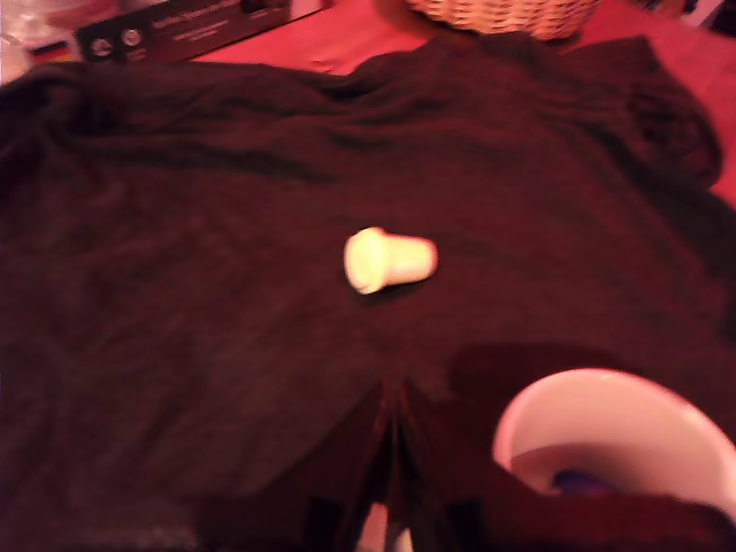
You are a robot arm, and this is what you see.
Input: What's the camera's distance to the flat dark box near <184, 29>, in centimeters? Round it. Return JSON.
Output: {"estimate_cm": 44}
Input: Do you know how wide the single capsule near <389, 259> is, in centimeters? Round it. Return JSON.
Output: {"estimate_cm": 3}
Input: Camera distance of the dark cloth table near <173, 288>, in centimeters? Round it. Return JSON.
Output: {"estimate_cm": 29}
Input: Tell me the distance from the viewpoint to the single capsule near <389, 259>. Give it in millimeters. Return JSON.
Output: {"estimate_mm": 285}
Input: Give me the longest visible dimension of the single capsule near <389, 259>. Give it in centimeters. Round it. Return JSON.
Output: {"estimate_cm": 6}
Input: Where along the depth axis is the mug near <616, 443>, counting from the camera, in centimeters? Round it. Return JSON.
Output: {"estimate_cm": 20}
